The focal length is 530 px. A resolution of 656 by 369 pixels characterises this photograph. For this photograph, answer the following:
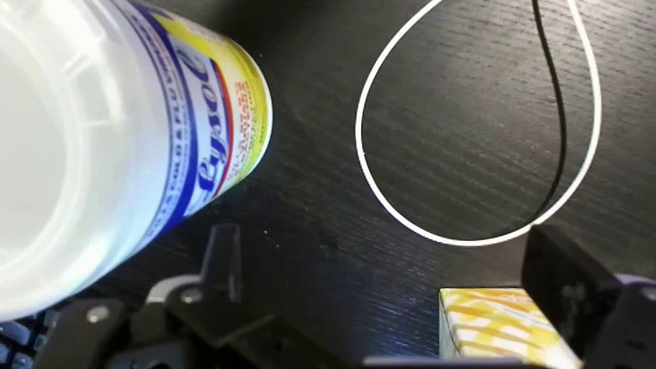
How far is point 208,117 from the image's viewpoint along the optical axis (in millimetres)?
196

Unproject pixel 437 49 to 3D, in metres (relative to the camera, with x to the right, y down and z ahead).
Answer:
(0.066, -0.082, 0.329)

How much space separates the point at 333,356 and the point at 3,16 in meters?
0.112

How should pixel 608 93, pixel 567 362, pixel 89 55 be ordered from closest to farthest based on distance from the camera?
pixel 89 55
pixel 567 362
pixel 608 93

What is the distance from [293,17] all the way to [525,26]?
0.453ft

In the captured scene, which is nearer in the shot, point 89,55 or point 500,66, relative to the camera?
point 89,55

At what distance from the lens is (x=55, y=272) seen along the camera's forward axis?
13.5 centimetres

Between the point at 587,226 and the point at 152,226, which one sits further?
the point at 587,226

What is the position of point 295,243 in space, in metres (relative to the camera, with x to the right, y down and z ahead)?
(-0.022, 0.040, 0.353)

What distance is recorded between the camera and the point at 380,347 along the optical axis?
360 mm

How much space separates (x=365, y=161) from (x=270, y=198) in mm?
68

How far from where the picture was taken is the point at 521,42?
1.068ft

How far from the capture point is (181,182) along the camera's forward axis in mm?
173

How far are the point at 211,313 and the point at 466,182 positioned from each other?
26.0 centimetres

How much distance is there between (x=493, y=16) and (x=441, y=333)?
197 millimetres

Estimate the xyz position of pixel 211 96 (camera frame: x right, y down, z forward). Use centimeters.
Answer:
(-4.6, -3.4, 20.4)

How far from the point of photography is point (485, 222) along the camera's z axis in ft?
1.125

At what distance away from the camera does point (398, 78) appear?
333mm

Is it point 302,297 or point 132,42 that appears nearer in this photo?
point 132,42

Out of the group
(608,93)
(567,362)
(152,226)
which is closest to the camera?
(152,226)

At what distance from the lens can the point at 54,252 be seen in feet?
0.438

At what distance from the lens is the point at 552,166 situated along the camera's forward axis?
1.100ft
